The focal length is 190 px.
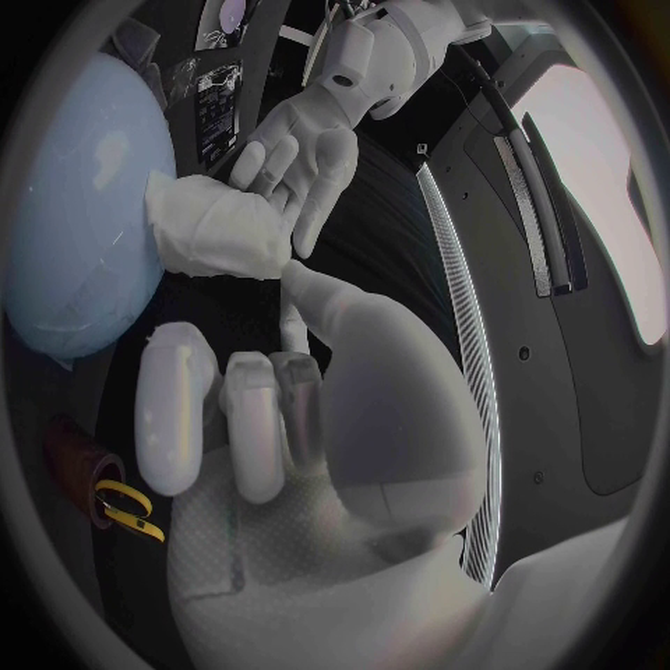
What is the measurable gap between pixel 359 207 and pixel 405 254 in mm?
456

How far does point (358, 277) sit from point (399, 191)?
4.092 feet

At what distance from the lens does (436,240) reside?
5.719 ft

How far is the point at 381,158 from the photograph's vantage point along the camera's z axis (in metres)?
1.744

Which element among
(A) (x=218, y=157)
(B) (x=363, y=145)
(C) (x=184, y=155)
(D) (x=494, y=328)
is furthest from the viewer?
(B) (x=363, y=145)

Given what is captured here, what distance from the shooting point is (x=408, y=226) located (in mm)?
1498

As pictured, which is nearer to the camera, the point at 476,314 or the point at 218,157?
the point at 218,157

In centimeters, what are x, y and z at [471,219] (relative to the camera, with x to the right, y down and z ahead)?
(146.7, -95.3, 148.6)

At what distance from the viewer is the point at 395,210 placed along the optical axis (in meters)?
1.477

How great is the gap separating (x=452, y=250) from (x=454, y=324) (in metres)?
0.647

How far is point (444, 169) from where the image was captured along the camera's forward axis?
1.893 m

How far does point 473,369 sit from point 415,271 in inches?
30.62

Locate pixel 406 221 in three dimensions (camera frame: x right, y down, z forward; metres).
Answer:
(0.706, -0.830, 1.520)

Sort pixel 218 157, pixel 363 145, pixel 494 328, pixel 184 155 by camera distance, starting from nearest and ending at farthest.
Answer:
pixel 184 155
pixel 218 157
pixel 494 328
pixel 363 145

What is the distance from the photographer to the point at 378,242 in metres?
1.214

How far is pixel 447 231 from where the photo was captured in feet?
5.553

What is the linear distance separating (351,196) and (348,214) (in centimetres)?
18.0

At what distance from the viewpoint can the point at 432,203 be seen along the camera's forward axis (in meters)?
1.923

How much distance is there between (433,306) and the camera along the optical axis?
1.345 m

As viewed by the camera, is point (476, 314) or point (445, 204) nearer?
point (476, 314)

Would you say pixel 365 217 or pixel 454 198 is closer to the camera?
pixel 365 217

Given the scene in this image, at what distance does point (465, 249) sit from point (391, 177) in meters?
0.965

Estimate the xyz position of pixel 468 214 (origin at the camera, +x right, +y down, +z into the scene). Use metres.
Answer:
(1.474, -1.024, 1.522)
